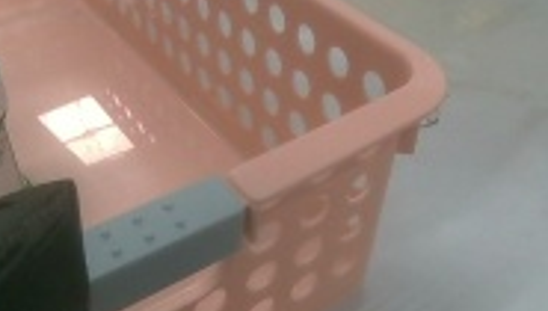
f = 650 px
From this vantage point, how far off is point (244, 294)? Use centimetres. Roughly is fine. 16 cm
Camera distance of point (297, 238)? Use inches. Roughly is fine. 6 in
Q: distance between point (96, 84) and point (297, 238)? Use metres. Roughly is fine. 0.17 m
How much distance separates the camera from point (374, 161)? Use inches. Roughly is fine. 6 in
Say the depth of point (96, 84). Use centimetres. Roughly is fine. 29 cm
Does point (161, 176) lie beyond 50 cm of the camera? Nope
